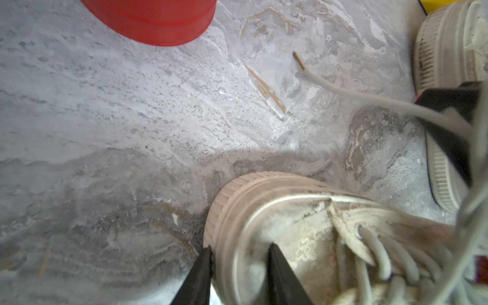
Left or right of the claw is the shoe near 365,253? -> Right
